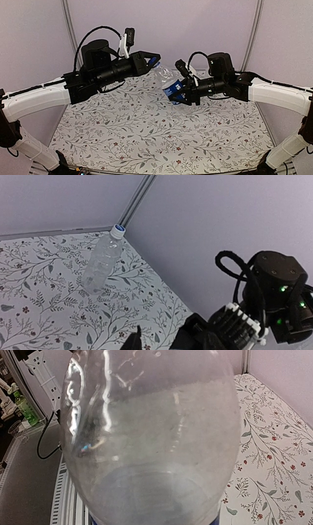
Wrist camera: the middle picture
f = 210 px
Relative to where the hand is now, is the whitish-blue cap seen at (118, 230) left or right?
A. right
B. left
B
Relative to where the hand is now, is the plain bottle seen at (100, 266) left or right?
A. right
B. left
B
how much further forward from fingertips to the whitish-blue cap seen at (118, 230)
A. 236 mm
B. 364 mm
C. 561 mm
B
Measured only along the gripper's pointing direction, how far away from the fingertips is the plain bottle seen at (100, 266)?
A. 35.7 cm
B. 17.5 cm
A
